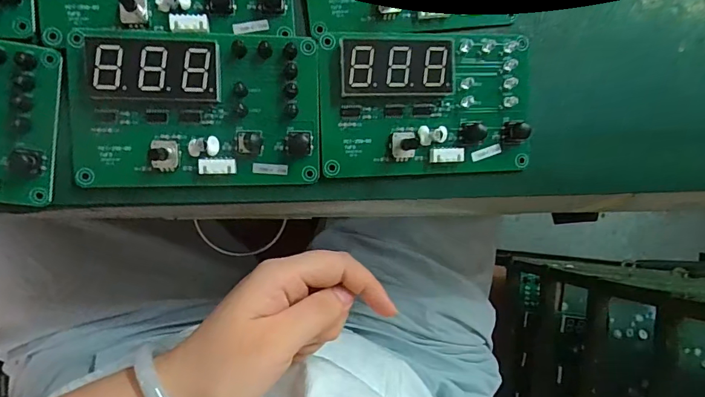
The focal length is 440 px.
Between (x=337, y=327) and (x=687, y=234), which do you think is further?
(x=687, y=234)

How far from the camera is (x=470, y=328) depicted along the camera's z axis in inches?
17.21

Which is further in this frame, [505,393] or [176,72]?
[505,393]

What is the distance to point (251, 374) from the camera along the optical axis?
0.215 m

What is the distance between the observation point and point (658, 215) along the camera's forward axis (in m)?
1.135

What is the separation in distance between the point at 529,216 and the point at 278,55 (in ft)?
3.279

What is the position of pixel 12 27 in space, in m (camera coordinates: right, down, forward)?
(-0.162, -0.082, 0.210)

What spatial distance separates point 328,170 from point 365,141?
2.6 cm

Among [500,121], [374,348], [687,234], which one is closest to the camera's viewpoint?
[500,121]

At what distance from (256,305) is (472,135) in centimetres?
14.9

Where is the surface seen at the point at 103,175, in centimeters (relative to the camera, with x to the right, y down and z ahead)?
(-12.5, -1.2, 22.2)

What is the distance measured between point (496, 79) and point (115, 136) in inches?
8.13

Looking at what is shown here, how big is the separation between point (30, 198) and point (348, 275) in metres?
0.165

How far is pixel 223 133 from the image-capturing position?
0.228 m

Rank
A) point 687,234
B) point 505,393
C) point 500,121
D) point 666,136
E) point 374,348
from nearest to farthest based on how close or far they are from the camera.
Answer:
point 500,121 < point 666,136 < point 374,348 < point 505,393 < point 687,234

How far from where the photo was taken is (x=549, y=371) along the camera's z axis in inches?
29.60

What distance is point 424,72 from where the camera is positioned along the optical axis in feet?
0.768

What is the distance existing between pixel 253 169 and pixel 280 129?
26 mm

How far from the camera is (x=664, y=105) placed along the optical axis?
28.1cm

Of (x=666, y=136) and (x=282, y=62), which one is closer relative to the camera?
(x=282, y=62)

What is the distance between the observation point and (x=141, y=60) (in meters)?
0.210

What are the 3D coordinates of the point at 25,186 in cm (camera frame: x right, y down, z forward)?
(-16.0, -0.6, 21.5)

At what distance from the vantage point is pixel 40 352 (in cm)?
38.6
